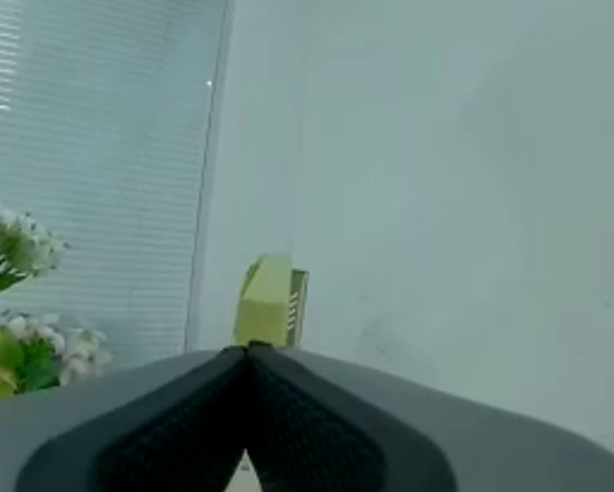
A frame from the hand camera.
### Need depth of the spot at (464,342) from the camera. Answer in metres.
0.651

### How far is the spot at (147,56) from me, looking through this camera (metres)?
0.777

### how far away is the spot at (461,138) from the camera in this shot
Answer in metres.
0.662

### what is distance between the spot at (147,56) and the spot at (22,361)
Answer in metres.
0.748

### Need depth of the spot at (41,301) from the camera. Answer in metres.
0.745

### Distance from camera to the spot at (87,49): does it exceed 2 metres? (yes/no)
No.

